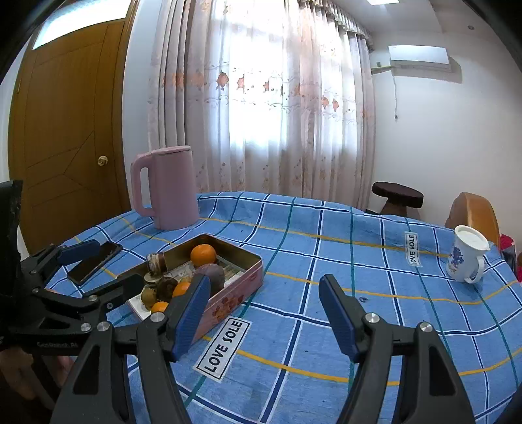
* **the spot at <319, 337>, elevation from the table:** 0.0 cm
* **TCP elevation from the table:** 13.1 cm
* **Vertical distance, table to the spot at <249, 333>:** 0.0 cm
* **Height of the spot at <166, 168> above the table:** 16.0 cm
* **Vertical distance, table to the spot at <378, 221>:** 5.0 cm
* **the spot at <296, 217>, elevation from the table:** 2.9 cm
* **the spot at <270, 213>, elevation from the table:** 2.8 cm
